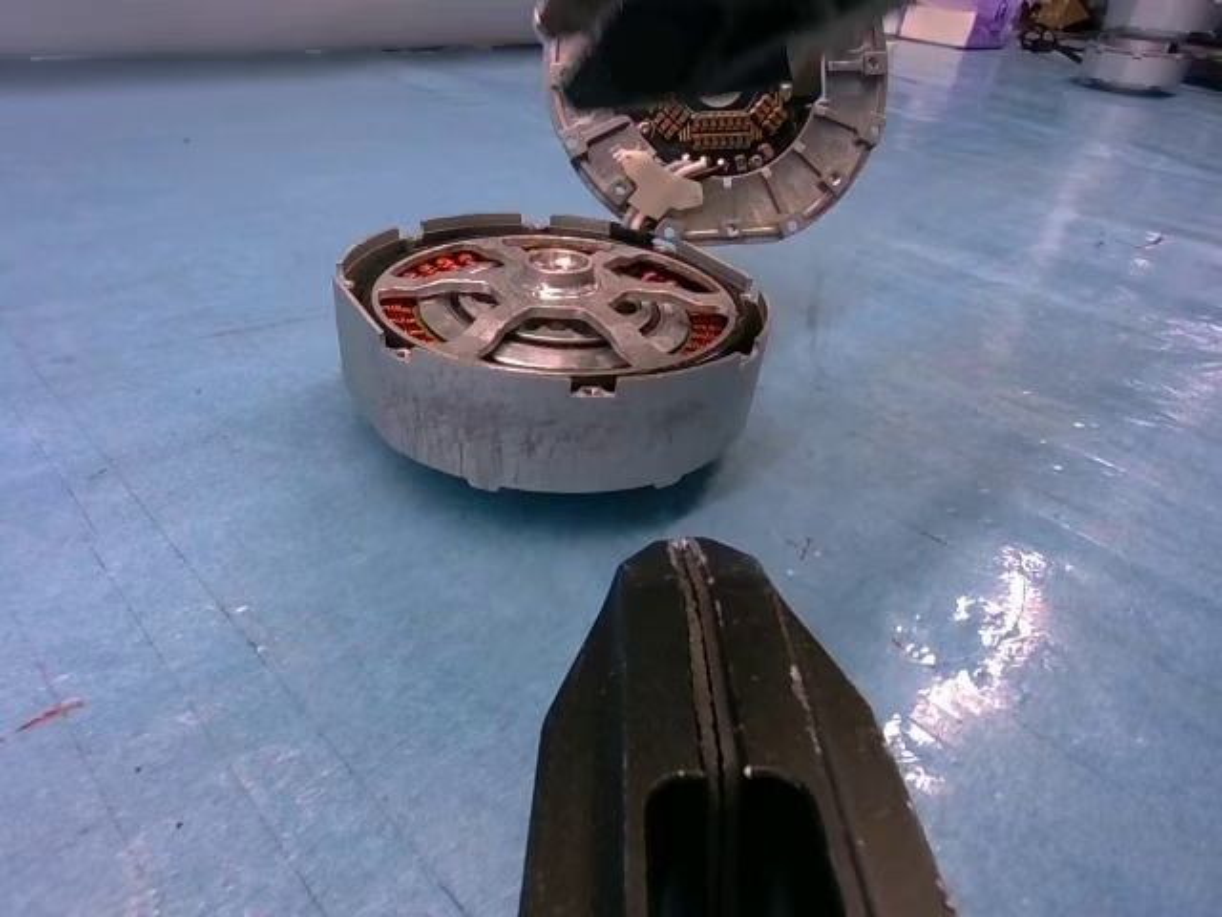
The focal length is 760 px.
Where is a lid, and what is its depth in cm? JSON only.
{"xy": [736, 167], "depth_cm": 19.4}
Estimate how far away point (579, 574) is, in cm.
13.9
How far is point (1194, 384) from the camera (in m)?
0.232
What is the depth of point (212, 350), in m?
0.191
